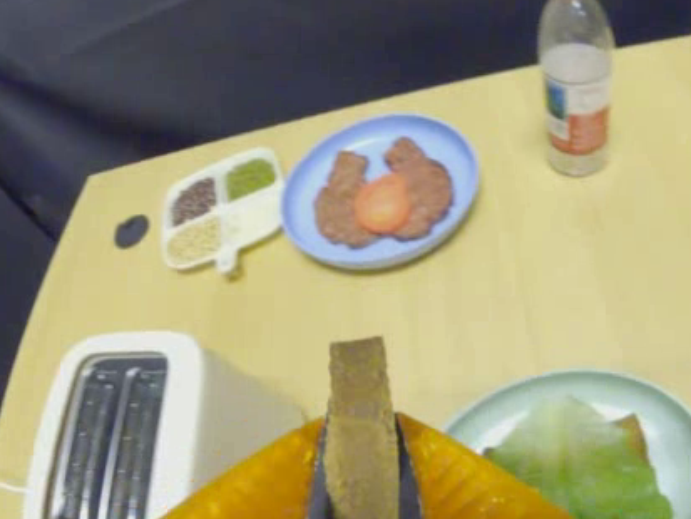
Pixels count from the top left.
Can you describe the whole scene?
A gripper with orange fingers holds a brown, bread-like slice over a light wooden table. On the table are a white toaster, a divided dish of small grains or beans, a blue plate with brown patties and a round orange-red slice, a pale green plate with a leafy green topping, and a clear bottle with a label. Dark fabric hangs behind the table.
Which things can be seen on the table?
There is a toaster, a divided dish, two plates of food, a bottle and a small black object.
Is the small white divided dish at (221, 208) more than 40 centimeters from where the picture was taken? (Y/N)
Y
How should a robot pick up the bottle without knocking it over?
It should close its fingers gently around the sides of the body and lift straight up, keeping the bottle upright.
